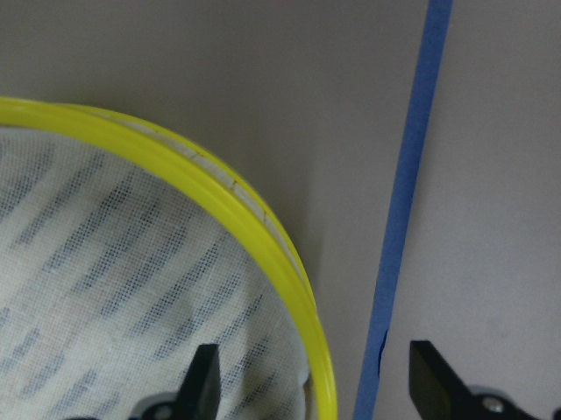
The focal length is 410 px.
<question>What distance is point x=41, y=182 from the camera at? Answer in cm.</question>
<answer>Approximately 15.1 centimetres.</answer>
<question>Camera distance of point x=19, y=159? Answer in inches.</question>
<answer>Approximately 5.8 inches.</answer>
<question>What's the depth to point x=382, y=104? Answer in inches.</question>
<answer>Approximately 6.8 inches.</answer>
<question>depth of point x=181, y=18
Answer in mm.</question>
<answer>Approximately 165 millimetres.</answer>
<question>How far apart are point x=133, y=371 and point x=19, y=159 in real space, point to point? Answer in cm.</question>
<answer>Approximately 9.4 centimetres.</answer>
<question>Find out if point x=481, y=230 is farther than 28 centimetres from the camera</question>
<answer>No.</answer>
